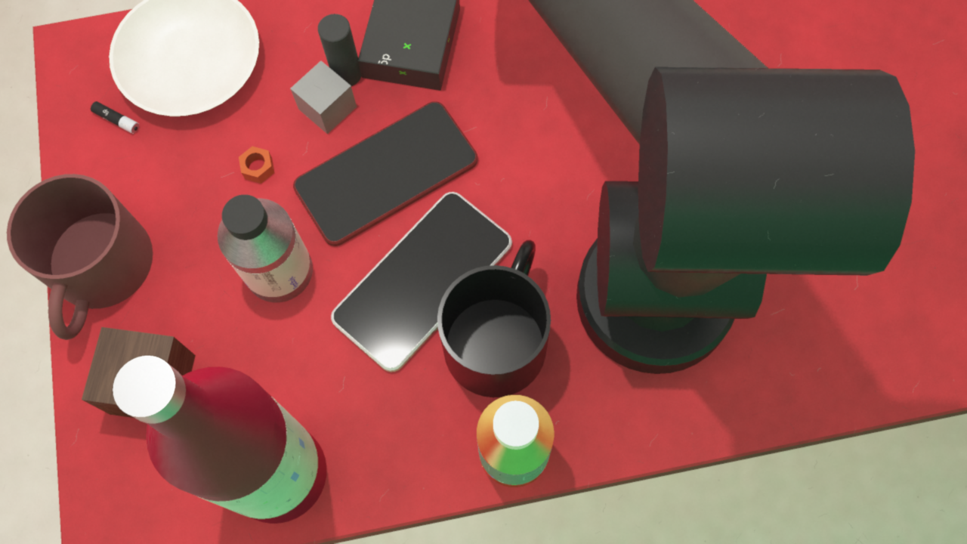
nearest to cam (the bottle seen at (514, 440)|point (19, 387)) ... the bottle seen at (514, 440)
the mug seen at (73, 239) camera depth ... 0.826 metres
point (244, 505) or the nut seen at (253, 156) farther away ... the nut seen at (253, 156)
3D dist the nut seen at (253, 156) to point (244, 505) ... 0.326 metres
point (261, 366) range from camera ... 0.791 metres
